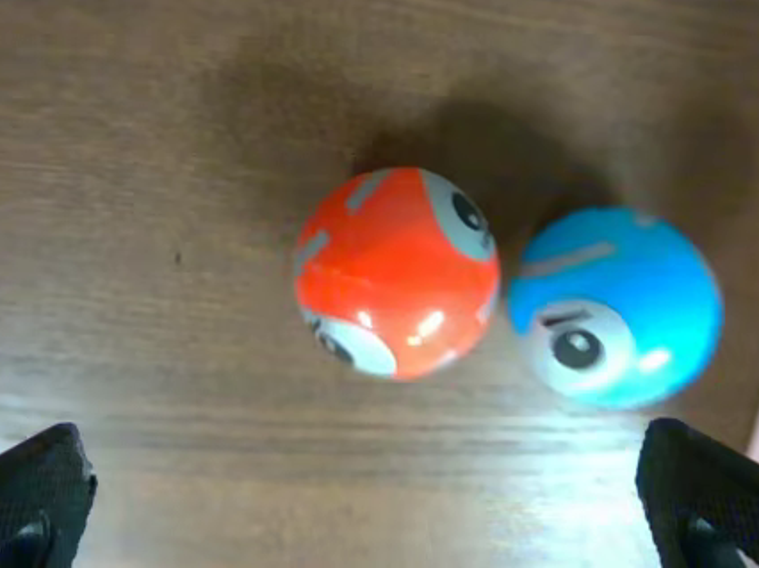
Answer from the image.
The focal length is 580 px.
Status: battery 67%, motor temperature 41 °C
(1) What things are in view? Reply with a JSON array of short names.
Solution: ["orange-red ball", "blue ball", "brown wooden surface", "black gripper fingers"]
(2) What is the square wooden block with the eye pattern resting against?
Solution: There's no square block with an eye pattern; the things with eye patterns are round balls.
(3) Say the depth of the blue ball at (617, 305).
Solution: 150 millimeters.
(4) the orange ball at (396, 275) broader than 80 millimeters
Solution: No.
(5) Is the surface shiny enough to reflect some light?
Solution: Yes, it is.
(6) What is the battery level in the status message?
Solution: 67%
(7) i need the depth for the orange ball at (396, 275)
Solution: 144 millimeters.
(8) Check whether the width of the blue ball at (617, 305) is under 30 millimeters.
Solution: No.
